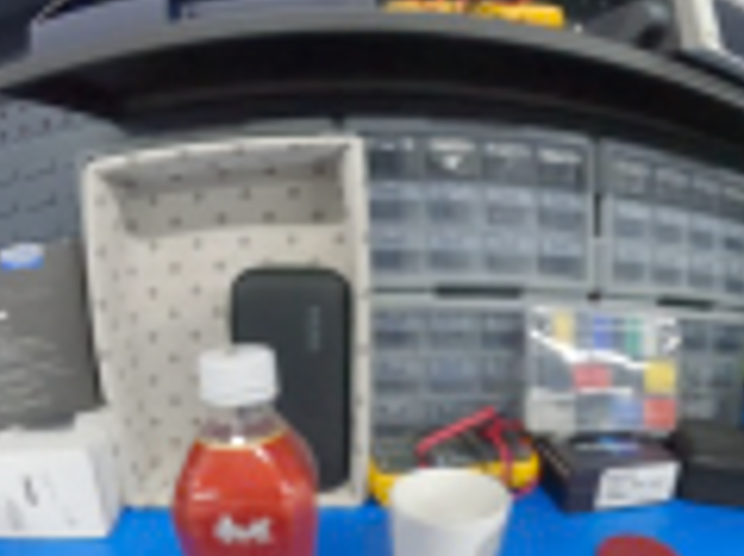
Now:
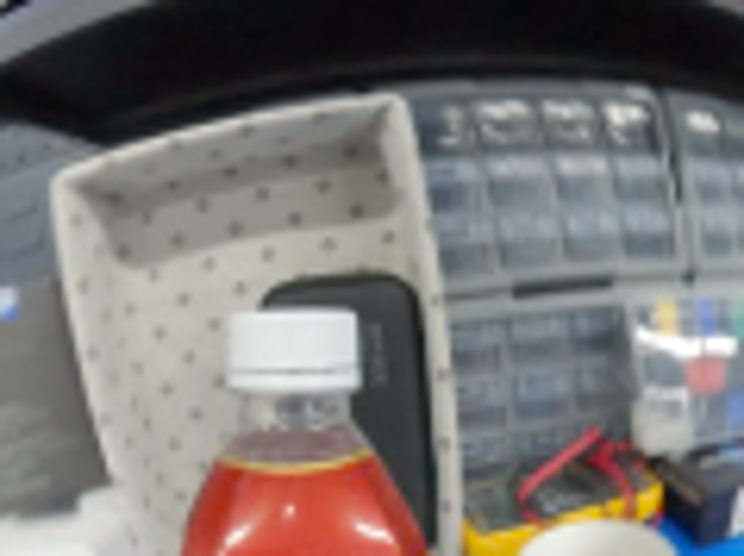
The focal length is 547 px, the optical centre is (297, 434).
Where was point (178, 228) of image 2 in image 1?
[176, 212]
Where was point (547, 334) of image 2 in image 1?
[460, 328]
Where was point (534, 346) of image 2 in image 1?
[448, 336]
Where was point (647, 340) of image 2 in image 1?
[541, 342]
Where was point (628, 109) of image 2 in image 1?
[562, 152]
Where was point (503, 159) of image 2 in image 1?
[442, 185]
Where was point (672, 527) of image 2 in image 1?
[543, 495]
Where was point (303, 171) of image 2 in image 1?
[280, 179]
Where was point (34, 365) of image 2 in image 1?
[50, 307]
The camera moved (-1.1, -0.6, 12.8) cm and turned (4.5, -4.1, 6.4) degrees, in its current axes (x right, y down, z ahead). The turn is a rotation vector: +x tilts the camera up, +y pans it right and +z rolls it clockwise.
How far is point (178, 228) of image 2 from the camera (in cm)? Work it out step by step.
In image 1: (176, 212)
Lens distortion: too large to triangulate
Depth by eye ~ 40.6 cm
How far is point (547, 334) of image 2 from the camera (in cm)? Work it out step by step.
In image 1: (460, 328)
Lens distortion: too large to triangulate
Depth by eye ~ 43.0 cm
